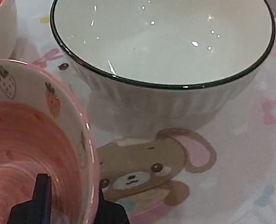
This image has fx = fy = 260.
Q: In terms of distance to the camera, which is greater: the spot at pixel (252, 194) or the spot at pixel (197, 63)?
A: the spot at pixel (197, 63)
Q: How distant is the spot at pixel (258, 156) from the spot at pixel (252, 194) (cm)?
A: roughly 2.4 centimetres
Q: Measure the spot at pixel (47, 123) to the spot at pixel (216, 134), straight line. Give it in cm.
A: roughly 9.9 centimetres
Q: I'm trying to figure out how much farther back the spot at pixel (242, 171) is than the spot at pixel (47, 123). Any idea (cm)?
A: roughly 2.1 centimetres
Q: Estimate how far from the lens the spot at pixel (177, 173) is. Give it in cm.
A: roughly 14.4 centimetres
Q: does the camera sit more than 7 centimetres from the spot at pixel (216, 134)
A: yes
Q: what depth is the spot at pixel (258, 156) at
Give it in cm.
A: roughly 14.7 centimetres
